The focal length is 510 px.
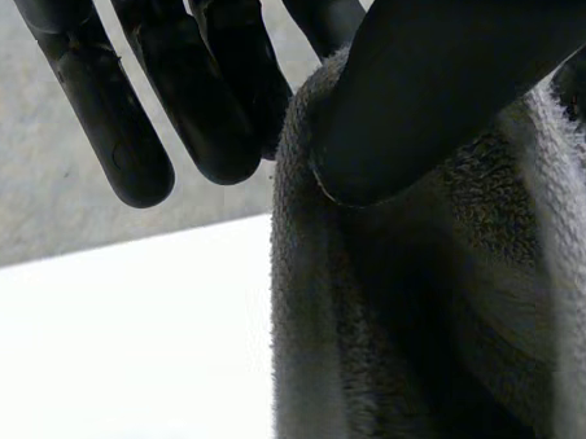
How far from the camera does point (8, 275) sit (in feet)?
1.995

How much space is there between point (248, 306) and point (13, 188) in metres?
0.332

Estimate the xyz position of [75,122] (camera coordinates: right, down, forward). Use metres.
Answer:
(-0.272, -0.122, 0.627)

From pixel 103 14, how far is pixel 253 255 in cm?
35.2

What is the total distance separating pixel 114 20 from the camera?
61.4 cm

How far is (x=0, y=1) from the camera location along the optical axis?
1.841ft

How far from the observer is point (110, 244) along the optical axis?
0.680m

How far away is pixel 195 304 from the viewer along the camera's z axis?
0.536 meters

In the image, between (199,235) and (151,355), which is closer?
(151,355)

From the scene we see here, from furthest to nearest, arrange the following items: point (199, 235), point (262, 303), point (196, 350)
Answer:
point (199, 235) → point (262, 303) → point (196, 350)

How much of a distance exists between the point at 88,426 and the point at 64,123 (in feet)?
1.254

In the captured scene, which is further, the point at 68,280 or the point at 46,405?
the point at 68,280

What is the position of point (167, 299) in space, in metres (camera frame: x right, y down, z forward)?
(-0.133, 0.085, 0.548)

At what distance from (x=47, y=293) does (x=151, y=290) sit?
11.8cm

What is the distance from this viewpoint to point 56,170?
0.631m

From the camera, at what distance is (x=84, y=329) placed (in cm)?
50.0

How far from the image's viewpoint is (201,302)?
541 mm
